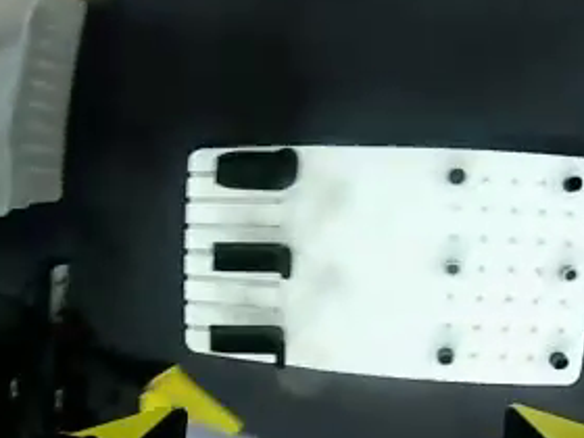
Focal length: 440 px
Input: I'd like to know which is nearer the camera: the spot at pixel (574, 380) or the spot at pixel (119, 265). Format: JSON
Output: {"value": "spot at pixel (574, 380)"}
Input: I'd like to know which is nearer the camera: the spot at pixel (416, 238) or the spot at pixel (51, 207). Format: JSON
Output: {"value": "spot at pixel (416, 238)"}
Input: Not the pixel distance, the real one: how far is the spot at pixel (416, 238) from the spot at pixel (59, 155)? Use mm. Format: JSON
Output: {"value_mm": 346}
